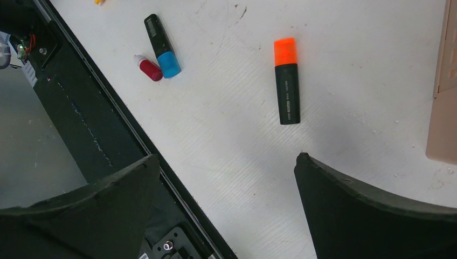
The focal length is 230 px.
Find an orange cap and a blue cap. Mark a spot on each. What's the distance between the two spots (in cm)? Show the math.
Orange cap: at (284, 45), depth ≈ 28.4 cm
Blue cap: at (167, 60), depth ≈ 34.4 cm
Offset across the image ≈ 16.0 cm
Depth offset = 34.4 − 28.4 = 6.0 cm
Total distance = √(offset across the image² + depth offset²) = √(16.0² + 6.0²) = 17.1 cm
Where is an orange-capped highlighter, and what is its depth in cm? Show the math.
Location: (286, 66)
Edge pixels: (284, 38), (289, 123)
Size in the image = √((289 − 284)² + (123 − 38)²) = 85 px
Actual size ≈ 10.5 cm
Depth = focal length × actual size / size in the image = 230 × 10.5 / 85 = 28.4 cm
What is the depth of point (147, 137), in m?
0.380
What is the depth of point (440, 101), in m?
0.229
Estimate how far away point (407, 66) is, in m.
0.253
